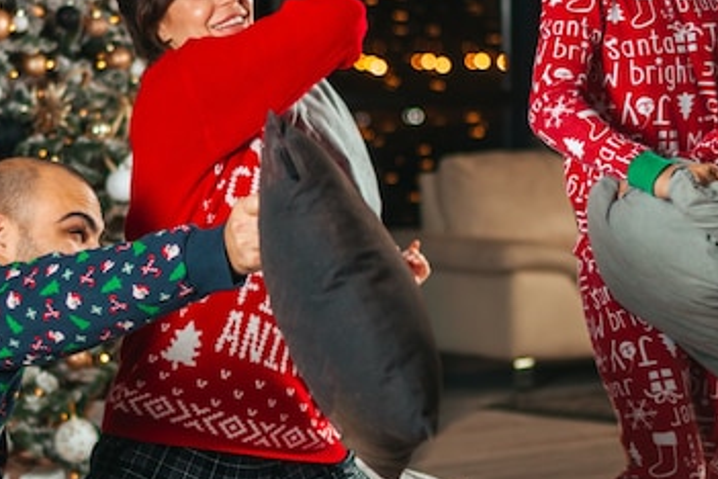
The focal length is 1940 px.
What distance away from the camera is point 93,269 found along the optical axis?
7.66 feet

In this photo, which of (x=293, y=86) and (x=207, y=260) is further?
(x=293, y=86)

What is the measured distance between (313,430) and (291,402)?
6 centimetres

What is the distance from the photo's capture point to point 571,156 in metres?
2.74

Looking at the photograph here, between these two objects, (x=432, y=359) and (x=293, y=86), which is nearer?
(x=432, y=359)

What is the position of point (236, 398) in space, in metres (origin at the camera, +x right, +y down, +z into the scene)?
(-0.19, 0.24, 2.97)

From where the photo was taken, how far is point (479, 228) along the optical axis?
813cm

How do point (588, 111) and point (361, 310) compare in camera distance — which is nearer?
point (361, 310)

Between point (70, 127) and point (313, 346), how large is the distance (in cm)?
271

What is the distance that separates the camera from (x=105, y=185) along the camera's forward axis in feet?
15.6

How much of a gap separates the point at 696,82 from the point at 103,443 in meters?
1.10

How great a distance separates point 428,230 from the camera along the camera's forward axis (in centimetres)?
837

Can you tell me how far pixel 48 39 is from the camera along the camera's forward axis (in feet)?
16.0

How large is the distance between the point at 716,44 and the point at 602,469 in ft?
10.4

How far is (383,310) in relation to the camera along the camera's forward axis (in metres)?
2.13

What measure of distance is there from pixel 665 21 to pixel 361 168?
528mm

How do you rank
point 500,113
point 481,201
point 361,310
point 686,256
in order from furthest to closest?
point 500,113
point 481,201
point 686,256
point 361,310

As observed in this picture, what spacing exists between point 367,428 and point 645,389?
753mm

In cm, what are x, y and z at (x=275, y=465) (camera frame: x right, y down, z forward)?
(-13, 36, 306)

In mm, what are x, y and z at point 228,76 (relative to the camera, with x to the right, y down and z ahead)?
(-194, -241, 2863)

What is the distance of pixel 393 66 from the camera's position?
9.65 m

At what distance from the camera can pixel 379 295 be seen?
2131 mm

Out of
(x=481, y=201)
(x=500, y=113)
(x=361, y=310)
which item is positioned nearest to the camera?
(x=361, y=310)
